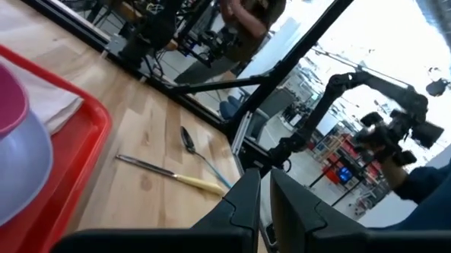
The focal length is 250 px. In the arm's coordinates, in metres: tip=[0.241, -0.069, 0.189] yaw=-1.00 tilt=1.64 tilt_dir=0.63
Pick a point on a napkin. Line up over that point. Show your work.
Napkin: pixel (55, 103)
Going straight down, the gripper lands: below the picture
Gap right in the picture ≈ -0.220 m
Gap up in the picture ≈ 0.244 m
Picture right, in the arm's axes = (cos(yaw), sin(yaw)) = (cos(-1.00), sin(-1.00)) = (0.540, -0.841)
Picture up, in the arm's axes = (-sin(yaw), cos(yaw)) = (0.841, 0.540)
Move = gap right · picture right + gap up · picture up = -0.220 · (0.540, -0.841) + 0.244 · (0.841, 0.540) = (0.086, 0.317) m
New position = tip + move = (0.241, -0.069) + (0.086, 0.317) = (0.327, 0.248) m
Distance to move = √(0.086² + 0.317²) = 0.328 m
Already lined up (within 0.02 m)? 0.328 ≥ 0.02, so no
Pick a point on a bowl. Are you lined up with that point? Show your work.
Bowl: pixel (14, 101)
Going straight down, the gripper lands: below the picture
Gap right in the picture ≈ -0.175 m
Gap up in the picture ≈ 0.105 m
Picture right, in the arm's axes = (cos(yaw), sin(yaw)) = (cos(-1.00), sin(-1.00)) = (0.540, -0.841)
Picture up, in the arm's axes = (-sin(yaw), cos(yaw)) = (0.841, 0.540)
Move = gap right · picture right + gap up · picture up = -0.175 · (0.540, -0.841) + 0.105 · (0.841, 0.540) = (-0.006, 0.204) m
New position = tip + move = (0.241, -0.069) + (-0.006, 0.204) = (0.235, 0.135) m
Distance to move = √((-0.006)² + 0.204²) = 0.204 m
Lined up (within 0.02 m)? 0.204 ≥ 0.02, so no
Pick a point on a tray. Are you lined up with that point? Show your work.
Tray: pixel (33, 231)
Going straight down, the gripper lands: below the picture
Gap right in the picture ≈ -0.097 m
Gap up in the picture ≈ 0.086 m
Picture right, in the arm's axes = (cos(yaw), sin(yaw)) = (cos(-1.00), sin(-1.00)) = (0.540, -0.841)
Picture up, in the arm's axes = (-sin(yaw), cos(yaw)) = (0.841, 0.540)
Move = gap right · picture right + gap up · picture up = -0.097 · (0.540, -0.841) + 0.086 · (0.841, 0.540) = (0.020, 0.128) m
New position = tip + move = (0.241, -0.069) + (0.020, 0.128) = (0.261, 0.059) m
Distance to move = √(0.020² + 0.128²) = 0.130 m
Lined up (within 0.02 m)? 0.130 ≥ 0.02, so no
